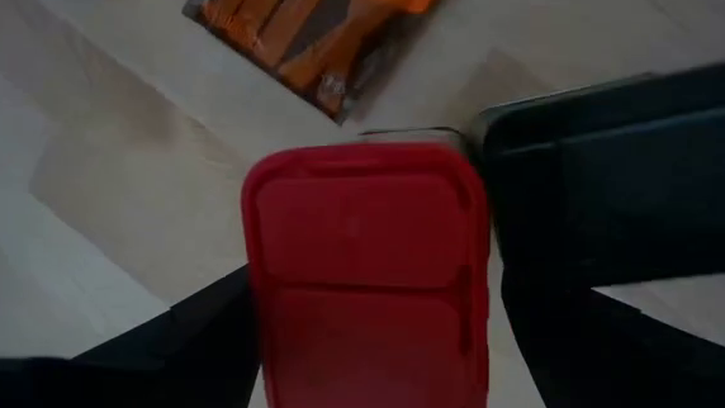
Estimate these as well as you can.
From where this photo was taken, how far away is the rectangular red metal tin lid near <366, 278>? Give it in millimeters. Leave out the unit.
80
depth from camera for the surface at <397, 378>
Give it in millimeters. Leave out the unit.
84
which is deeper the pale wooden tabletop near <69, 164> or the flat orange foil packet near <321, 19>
pale wooden tabletop
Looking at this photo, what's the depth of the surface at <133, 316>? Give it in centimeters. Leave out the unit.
20.3
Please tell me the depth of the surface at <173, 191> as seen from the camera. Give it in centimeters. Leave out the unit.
18.1
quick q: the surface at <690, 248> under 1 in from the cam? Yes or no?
no
